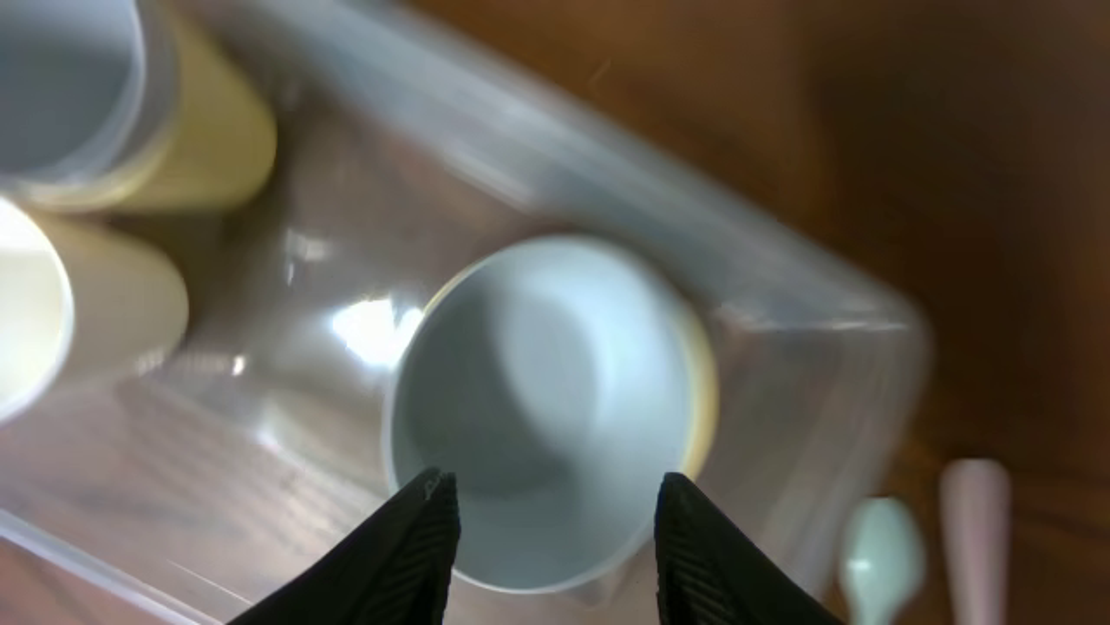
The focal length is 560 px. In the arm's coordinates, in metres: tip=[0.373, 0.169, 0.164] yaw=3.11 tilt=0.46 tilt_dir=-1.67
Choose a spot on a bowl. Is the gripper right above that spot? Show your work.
Bowl: pixel (552, 398)
Where the gripper would land: (539, 396)
Error right in the image ≈ 0.006 m
Error up in the image ≈ -0.001 m
Image right, in the arm's axes = (cos(yaw), sin(yaw)) = (cos(3.11), sin(3.11)) = (-1.000, 0.032)
Image up, in the arm's axes = (-sin(yaw), cos(yaw)) = (-0.032, -1.000)
Move = error right · image right + error up · image up = 0.006 · (-1.000, 0.032) + (-0.001) · (-0.032, -1.000) = (-0.006, 0.001) m
Target = tip + move = (0.373, 0.169) + (-0.006, 0.001) = (0.367, 0.170) m
Distance to move = √((-0.006)² + 0.001²) = 0.006 m
Lined up (within 0.02 m)? 0.006 < 0.02, so yes
